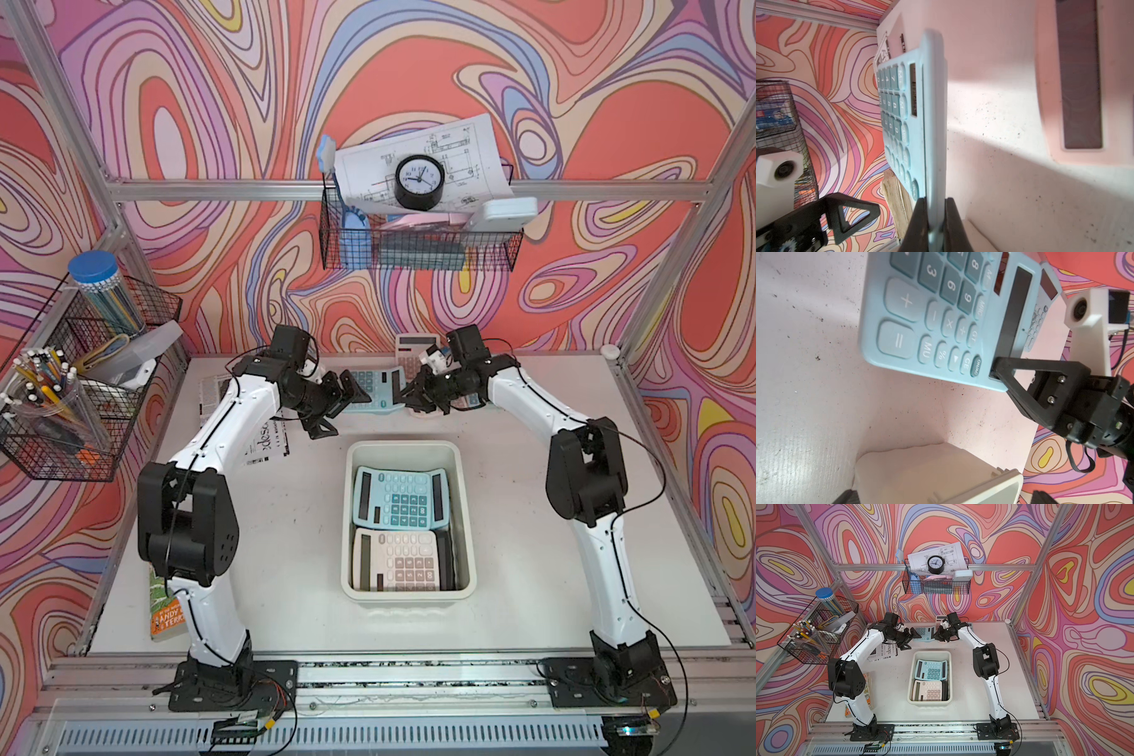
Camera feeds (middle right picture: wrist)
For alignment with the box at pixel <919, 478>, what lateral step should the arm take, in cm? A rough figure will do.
left by 4 centimeters
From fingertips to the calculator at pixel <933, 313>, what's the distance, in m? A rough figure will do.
0.11 meters
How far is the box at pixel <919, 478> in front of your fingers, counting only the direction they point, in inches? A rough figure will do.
3 inches
